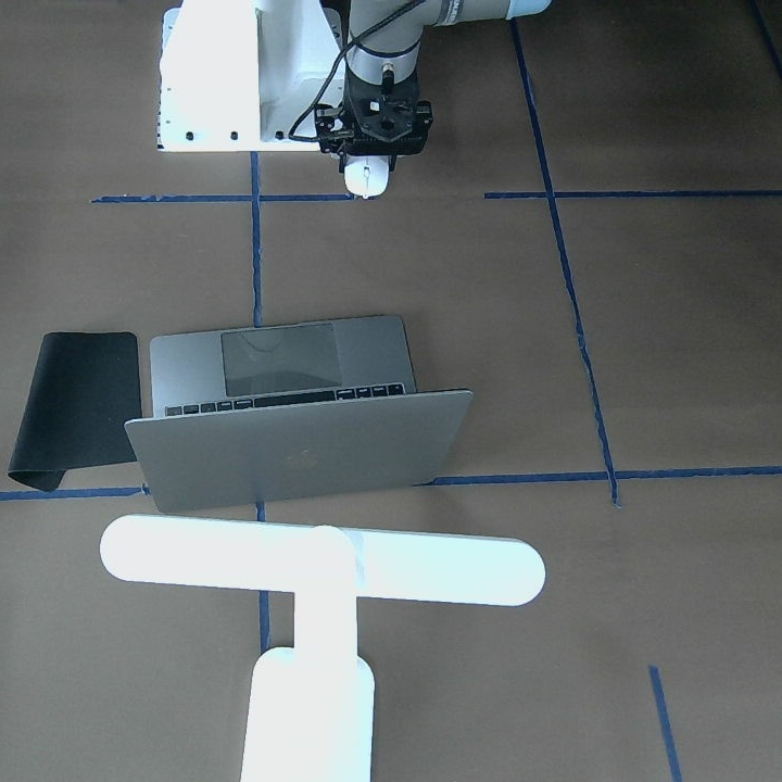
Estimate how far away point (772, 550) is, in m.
0.831
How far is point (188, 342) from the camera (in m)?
0.890
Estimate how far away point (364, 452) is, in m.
0.734
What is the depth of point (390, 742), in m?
0.734
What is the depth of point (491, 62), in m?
1.123
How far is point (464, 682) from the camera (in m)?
0.758
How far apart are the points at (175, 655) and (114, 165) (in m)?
0.640
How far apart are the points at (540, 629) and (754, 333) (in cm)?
48.5
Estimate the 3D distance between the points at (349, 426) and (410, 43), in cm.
38.8
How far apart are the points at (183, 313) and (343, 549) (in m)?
0.536
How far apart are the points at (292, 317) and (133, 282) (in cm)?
20.5
